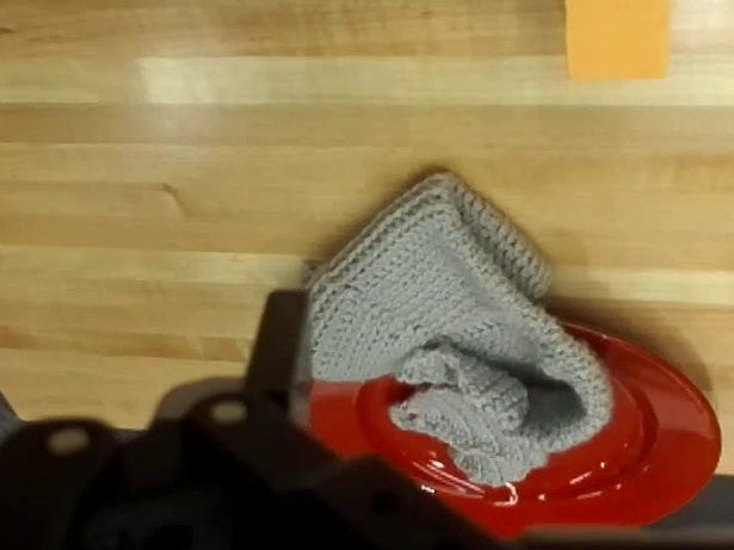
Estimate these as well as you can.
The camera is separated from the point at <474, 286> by 42.1 centimeters.
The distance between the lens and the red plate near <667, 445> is 54.0 centimeters.
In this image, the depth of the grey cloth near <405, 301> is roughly 43.2 centimeters.
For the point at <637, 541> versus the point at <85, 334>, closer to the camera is the point at <637, 541>.
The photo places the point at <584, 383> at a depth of 41.8 centimeters.
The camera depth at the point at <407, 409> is 51.7 centimeters.
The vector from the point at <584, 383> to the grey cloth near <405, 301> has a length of 9.4 centimeters.
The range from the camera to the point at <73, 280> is 52.4 centimeters.
